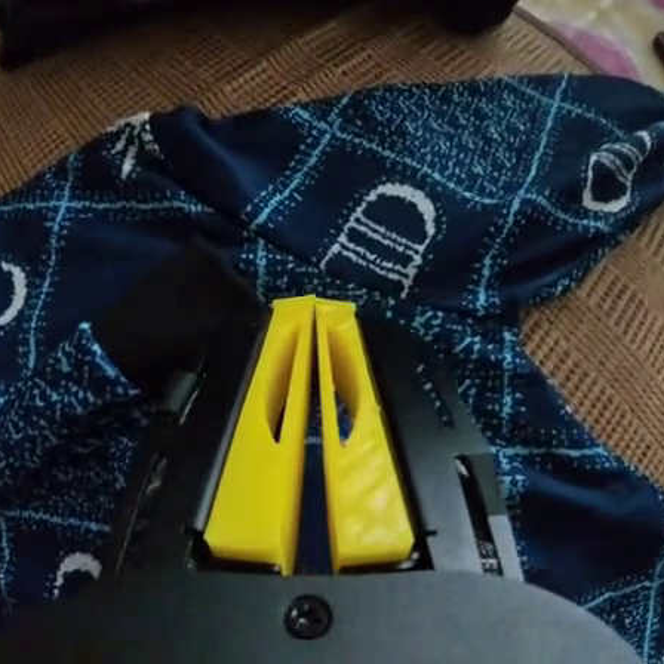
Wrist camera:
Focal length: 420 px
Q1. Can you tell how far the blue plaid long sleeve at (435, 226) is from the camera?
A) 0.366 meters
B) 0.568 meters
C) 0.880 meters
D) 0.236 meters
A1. D)

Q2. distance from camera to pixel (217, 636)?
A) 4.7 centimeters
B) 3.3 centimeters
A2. A)

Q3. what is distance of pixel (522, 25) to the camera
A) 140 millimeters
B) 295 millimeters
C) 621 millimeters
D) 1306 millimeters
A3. B)

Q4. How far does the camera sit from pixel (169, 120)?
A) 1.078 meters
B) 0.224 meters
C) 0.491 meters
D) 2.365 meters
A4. B)

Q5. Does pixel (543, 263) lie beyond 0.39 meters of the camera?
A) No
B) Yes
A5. A)

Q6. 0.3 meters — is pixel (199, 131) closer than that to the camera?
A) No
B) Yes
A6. B)

